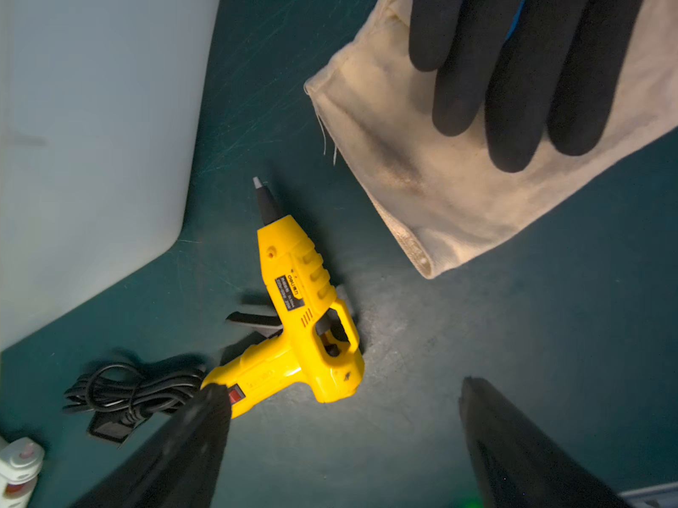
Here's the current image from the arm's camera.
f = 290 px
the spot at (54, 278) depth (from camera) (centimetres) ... 10.2
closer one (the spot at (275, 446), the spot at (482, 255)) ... spot at (482, 255)
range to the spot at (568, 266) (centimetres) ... 16.4
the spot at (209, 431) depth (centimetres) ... 9.2
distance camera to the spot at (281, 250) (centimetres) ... 16.5
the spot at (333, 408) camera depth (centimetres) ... 20.8
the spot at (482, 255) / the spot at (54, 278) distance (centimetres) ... 20.0
